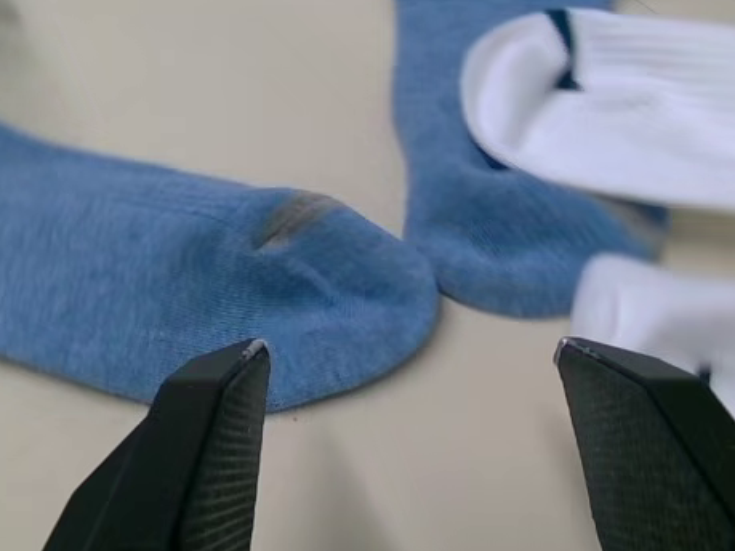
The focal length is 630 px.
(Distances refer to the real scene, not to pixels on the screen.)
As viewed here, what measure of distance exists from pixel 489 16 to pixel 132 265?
15.2 centimetres

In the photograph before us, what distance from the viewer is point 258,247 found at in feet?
0.518

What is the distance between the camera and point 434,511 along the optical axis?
0.124 meters

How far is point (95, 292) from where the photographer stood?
15.4cm

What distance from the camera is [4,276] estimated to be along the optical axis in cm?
15.7

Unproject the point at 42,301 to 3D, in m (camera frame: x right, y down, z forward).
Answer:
(-0.080, 0.007, 0.153)

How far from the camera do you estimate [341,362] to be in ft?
0.480

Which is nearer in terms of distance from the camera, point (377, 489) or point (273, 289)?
point (377, 489)

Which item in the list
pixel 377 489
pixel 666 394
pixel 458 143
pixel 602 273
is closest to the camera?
pixel 666 394

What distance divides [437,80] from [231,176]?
0.073 m

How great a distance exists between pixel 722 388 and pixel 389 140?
0.115 meters

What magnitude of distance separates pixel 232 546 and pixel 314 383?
6.8cm

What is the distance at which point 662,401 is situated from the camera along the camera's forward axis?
72 millimetres

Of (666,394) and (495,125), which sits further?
(495,125)

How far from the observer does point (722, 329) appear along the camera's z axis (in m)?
0.139

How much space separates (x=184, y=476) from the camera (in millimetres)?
64

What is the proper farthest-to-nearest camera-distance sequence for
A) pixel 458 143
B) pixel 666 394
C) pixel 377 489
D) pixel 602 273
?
pixel 458 143, pixel 602 273, pixel 377 489, pixel 666 394

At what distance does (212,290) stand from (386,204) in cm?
5.6

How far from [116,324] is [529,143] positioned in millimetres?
120

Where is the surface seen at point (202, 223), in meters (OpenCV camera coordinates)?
(-0.042, -0.013, 0.161)

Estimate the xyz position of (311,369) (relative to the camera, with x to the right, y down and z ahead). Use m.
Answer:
(-0.013, 0.022, 0.145)

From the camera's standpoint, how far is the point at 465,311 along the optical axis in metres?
0.157

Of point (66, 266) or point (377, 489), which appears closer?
point (377, 489)
